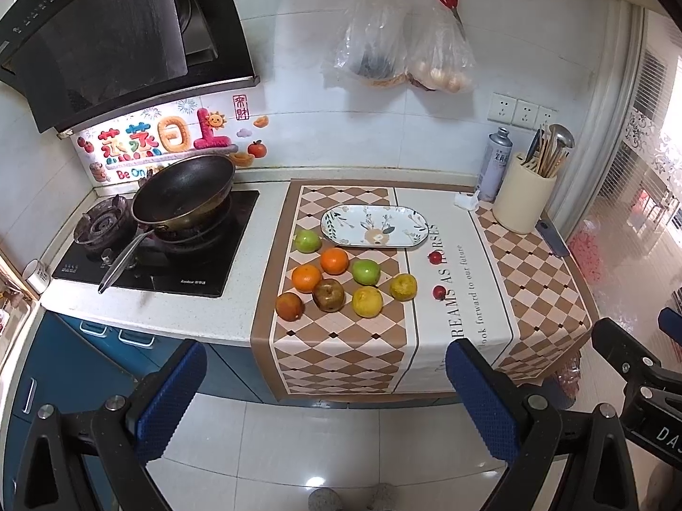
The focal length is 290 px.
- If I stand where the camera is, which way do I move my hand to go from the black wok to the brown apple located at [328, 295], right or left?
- right
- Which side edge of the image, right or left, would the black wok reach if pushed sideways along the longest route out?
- right
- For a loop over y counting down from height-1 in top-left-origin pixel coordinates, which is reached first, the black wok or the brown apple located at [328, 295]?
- the brown apple
